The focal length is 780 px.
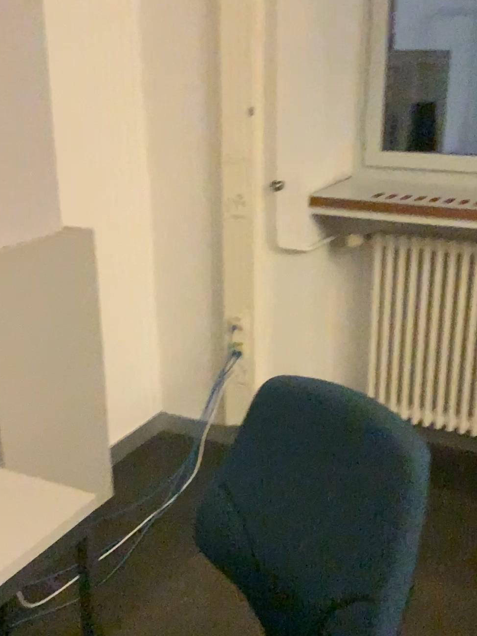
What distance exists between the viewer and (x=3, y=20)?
2.14 metres

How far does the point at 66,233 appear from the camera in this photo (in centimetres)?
244

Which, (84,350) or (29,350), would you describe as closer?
(29,350)

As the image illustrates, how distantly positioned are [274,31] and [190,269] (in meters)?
0.92

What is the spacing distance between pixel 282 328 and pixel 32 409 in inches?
37.3

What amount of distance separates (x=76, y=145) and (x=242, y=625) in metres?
1.58

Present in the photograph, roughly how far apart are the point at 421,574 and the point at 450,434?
0.78 metres

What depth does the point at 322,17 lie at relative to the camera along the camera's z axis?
2730mm

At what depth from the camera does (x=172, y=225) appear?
2.91 metres

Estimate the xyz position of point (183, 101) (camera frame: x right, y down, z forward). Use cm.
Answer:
(-19, -76, 276)

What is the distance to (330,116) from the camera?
2.87 m

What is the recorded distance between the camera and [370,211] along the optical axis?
2721 millimetres

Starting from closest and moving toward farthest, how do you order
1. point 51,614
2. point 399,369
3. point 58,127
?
point 51,614, point 58,127, point 399,369

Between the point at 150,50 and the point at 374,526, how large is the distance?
2.13 metres

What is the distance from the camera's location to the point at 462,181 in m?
2.79

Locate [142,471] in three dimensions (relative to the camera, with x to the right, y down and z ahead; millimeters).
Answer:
(-354, 571, 2914)

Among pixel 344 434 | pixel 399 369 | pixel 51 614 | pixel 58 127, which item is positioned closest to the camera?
pixel 344 434

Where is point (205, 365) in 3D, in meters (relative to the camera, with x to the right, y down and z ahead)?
(-0.13, 0.19, 3.10)

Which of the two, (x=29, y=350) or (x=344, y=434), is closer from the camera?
(x=344, y=434)

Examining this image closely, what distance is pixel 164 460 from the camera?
9.67 feet

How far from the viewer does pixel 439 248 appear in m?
2.79

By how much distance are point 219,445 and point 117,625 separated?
890 mm

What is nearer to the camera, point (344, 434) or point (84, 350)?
point (344, 434)
